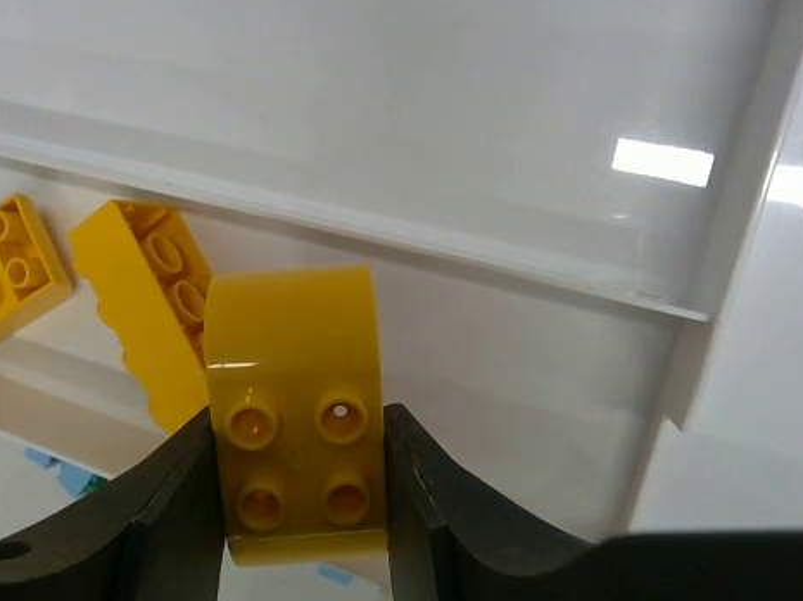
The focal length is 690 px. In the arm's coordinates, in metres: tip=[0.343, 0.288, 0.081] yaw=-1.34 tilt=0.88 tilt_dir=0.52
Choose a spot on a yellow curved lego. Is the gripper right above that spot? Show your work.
Yellow curved lego: pixel (294, 413)
Spot straight below the gripper: (307, 419)
Gap right in the image: about 0.007 m
Gap up in the image: about 0.005 m
Image right, in the arm's axes = (cos(yaw), sin(yaw)) = (cos(-1.34), sin(-1.34)) = (0.229, -0.973)
Image up, in the arm's axes = (-sin(yaw), cos(yaw)) = (0.973, 0.229)
Move = gap right * image right + gap up * image up = 0.007 * (0.229, -0.973) + 0.005 * (0.973, 0.229) = (0.006, -0.006) m
Goal = tip + move = (0.343, 0.288) + (0.006, -0.006) = (0.349, 0.282) m
Length of the move = sqrt(0.006^2 + (-0.006)^2) = 0.008 m
Lined up (within 0.02 m)? 0.008 < 0.02, so yes
